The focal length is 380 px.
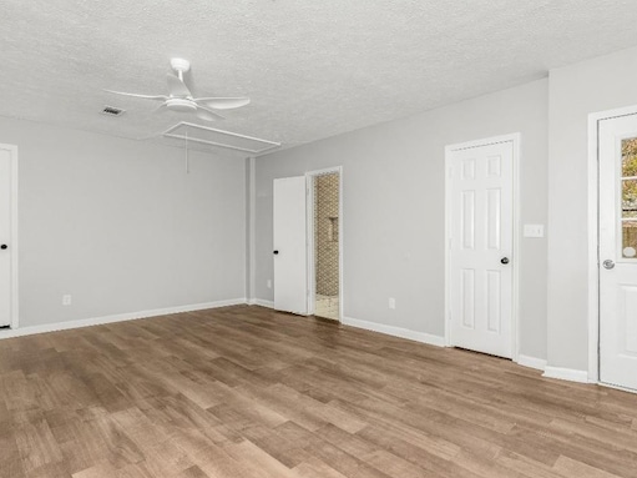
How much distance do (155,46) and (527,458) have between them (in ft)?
11.9

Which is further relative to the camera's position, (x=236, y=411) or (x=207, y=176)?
(x=207, y=176)

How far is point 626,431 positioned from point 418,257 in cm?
247

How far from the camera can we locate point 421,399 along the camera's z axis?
274cm

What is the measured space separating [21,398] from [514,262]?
4.26m

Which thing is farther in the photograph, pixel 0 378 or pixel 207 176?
pixel 207 176

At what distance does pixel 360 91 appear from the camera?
375cm

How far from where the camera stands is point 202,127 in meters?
4.99

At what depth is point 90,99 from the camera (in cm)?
402

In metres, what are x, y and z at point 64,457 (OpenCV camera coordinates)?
(-1.37, 1.18, 2.13)

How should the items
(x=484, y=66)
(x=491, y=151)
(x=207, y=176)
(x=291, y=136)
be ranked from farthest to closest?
(x=207, y=176) → (x=291, y=136) → (x=491, y=151) → (x=484, y=66)

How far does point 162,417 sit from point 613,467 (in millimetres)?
2640

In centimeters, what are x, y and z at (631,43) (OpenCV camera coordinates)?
(232, -145, 269)

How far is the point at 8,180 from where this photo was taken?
188 inches

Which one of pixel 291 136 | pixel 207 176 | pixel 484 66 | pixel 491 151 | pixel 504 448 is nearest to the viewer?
pixel 504 448

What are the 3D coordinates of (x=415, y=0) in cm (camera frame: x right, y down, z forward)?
(60, -145, 228)

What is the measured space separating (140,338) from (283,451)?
122 inches

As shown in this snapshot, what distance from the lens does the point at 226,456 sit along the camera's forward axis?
210cm

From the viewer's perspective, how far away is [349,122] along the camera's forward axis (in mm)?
4797

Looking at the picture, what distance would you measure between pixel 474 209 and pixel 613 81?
1547mm

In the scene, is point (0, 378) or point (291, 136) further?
point (291, 136)

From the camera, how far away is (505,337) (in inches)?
144

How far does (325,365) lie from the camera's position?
3.55 metres
